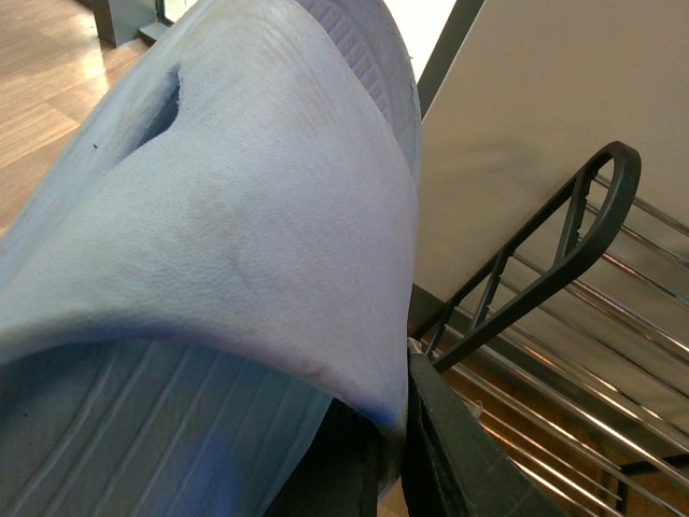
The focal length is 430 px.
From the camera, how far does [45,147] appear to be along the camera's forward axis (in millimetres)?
905

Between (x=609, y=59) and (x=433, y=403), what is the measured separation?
0.462 meters

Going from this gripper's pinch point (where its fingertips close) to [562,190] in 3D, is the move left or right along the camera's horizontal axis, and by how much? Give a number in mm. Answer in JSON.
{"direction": "right", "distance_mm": 246}

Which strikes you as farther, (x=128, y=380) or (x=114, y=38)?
(x=114, y=38)

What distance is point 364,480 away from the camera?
6.1 centimetres

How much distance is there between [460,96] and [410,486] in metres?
0.491

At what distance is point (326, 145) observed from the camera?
7.6 cm

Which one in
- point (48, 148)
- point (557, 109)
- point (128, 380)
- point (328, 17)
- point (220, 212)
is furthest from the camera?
point (48, 148)

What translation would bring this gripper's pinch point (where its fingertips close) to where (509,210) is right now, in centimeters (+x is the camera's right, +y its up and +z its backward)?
(20.7, 9.2, -45.5)

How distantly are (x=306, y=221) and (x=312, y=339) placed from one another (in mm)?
18

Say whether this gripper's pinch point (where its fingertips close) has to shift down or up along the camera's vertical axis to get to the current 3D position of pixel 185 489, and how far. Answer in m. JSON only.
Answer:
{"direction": "down", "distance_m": 0.024}

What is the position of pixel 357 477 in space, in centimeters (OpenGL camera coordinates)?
(0.2, -3.0, -6.1)

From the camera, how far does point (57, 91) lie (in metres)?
0.985

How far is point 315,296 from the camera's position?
6.4 centimetres

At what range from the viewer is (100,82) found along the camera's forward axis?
1030 mm

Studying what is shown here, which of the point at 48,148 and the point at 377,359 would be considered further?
the point at 48,148

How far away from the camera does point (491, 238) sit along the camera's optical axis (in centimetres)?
60.1

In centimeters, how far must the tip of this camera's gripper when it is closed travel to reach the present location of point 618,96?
45.4

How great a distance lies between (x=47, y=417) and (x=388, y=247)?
6.7 cm

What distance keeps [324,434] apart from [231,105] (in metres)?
0.055

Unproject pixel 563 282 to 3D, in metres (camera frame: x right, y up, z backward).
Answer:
(0.194, -0.016, -0.378)

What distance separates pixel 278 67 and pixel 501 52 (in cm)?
44.6

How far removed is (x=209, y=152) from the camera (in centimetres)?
6.5

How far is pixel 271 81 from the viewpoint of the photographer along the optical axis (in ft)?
0.249

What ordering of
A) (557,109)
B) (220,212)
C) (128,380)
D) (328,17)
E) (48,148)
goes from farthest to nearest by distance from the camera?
1. (48,148)
2. (557,109)
3. (328,17)
4. (128,380)
5. (220,212)

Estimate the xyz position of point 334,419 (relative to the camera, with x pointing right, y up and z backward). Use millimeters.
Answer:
(-2, -25, -69)
